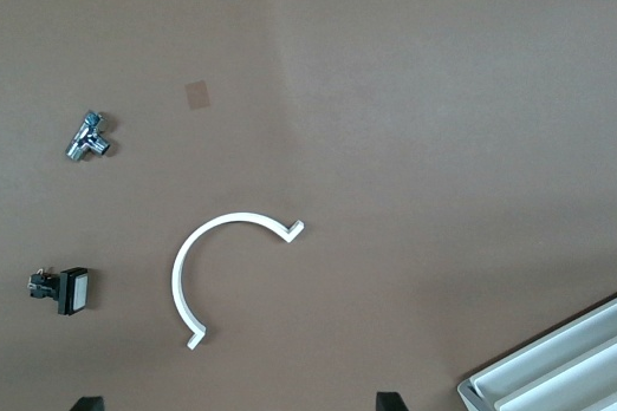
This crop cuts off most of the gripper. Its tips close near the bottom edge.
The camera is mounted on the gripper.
Is the white curved strip left or right of the gripper, and by how much?
Answer: Should be 2.8 centimeters to the right.
Up or down, in the image from the gripper's camera, to point the fingers at the white curved strip?
Answer: Up.
distance from camera to the white curved strip?
Answer: Close to 53.2 centimeters.
